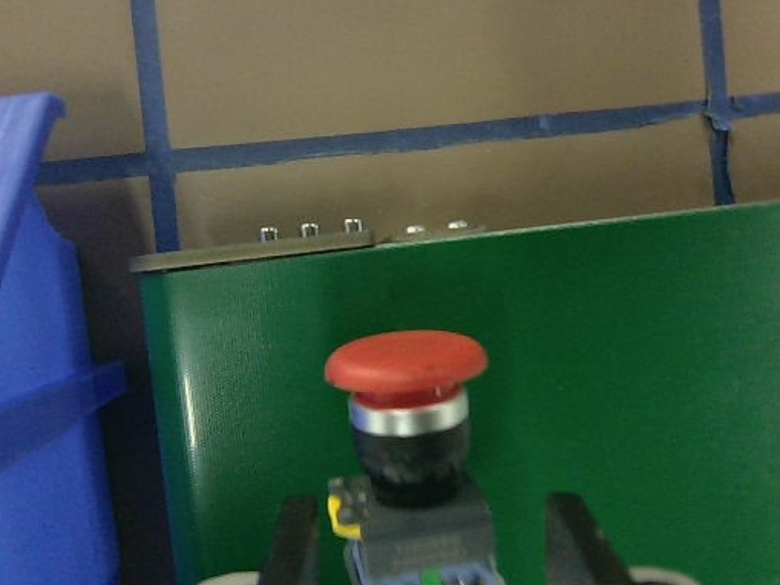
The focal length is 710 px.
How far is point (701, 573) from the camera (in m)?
0.235
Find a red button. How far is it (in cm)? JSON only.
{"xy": [402, 362], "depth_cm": 18.1}
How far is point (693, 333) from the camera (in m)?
0.235
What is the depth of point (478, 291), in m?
0.231
